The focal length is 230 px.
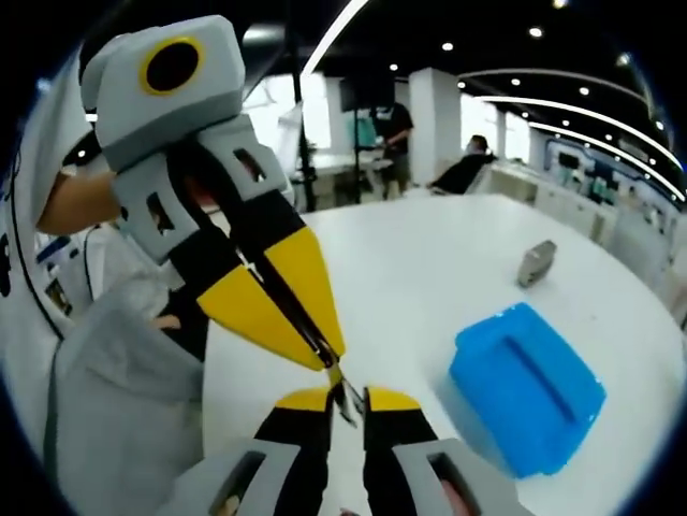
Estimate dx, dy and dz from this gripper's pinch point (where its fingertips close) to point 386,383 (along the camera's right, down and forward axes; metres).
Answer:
(0.037, 0.053, 0.086)

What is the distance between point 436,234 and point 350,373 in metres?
0.395

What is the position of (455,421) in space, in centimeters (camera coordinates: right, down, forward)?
(10.3, 14.3, 16.2)

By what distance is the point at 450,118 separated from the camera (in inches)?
114.12

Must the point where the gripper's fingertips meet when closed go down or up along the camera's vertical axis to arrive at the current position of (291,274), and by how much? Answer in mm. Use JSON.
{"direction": "up", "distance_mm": 61}

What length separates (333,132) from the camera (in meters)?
3.241

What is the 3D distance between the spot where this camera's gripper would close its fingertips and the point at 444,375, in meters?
0.140

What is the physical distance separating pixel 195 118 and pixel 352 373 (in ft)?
0.825

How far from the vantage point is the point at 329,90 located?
9.413ft

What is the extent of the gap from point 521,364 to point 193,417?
0.386 meters

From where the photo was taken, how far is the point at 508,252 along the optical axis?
1.373ft

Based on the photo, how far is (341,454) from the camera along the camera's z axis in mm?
149

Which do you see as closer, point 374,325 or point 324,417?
point 324,417

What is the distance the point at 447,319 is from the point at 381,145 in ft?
6.981

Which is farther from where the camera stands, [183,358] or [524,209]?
[524,209]

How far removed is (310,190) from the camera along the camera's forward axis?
0.802 metres

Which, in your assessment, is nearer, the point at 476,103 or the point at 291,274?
the point at 291,274

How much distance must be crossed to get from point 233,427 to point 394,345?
202mm

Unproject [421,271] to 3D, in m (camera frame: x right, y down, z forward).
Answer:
(0.129, 0.000, 0.379)

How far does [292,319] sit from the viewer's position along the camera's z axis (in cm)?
8.3

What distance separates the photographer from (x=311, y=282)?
0.274ft

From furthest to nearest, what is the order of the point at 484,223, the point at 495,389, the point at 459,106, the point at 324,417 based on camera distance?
the point at 459,106, the point at 484,223, the point at 495,389, the point at 324,417

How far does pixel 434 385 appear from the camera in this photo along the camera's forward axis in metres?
0.201

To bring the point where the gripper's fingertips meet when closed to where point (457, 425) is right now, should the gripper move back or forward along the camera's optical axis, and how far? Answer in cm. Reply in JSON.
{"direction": "forward", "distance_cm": 3.3}

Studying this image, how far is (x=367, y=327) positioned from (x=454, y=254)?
0.855 ft

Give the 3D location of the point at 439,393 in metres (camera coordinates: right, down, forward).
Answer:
(0.094, 0.124, 0.192)

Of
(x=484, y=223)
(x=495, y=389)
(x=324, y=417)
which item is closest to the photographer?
(x=324, y=417)
